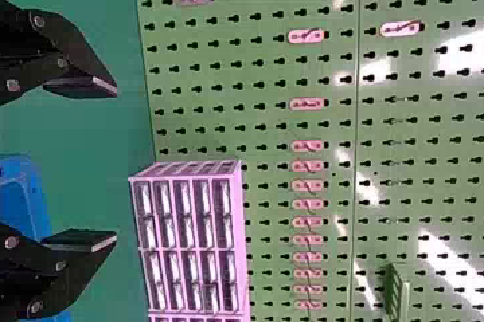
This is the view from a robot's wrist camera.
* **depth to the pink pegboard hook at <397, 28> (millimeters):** 623
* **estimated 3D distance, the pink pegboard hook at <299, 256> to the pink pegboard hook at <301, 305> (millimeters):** 150
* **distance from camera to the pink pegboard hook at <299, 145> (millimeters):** 703
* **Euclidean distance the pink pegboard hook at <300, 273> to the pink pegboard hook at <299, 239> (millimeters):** 98
